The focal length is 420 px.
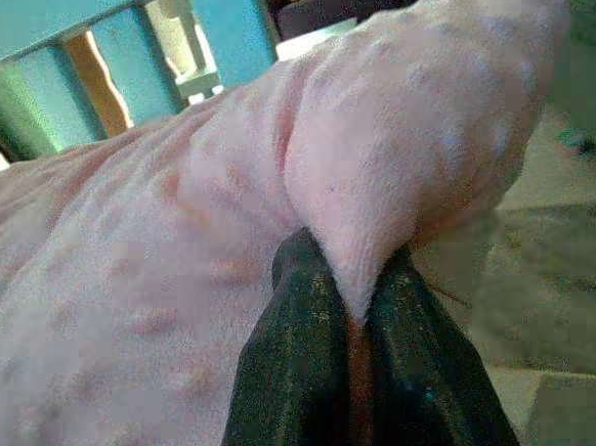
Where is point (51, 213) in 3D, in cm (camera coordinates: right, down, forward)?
(-9.2, -0.4, 15.8)

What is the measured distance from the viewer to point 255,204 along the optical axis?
0.112 metres

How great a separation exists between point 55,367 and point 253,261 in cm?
5.4

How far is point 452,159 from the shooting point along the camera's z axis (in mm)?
89

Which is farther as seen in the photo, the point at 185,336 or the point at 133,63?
the point at 133,63

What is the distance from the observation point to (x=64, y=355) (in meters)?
0.102

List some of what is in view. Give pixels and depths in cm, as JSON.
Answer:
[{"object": "fabric", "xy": [360, 258], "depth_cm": 7.2}]

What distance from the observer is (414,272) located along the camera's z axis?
7.0cm

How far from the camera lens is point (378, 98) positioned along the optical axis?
0.092 metres

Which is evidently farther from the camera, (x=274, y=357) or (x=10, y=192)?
(x=10, y=192)

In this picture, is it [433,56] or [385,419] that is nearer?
[385,419]

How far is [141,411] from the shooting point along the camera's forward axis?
89 millimetres

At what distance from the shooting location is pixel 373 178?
3.08 inches

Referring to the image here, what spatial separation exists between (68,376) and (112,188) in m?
0.065

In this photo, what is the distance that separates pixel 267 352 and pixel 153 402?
0.135 feet

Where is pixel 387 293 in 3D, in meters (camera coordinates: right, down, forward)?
(0.015, 0.012, 0.069)

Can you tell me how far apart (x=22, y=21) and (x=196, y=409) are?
345 mm

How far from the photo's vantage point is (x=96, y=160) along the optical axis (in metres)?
0.177
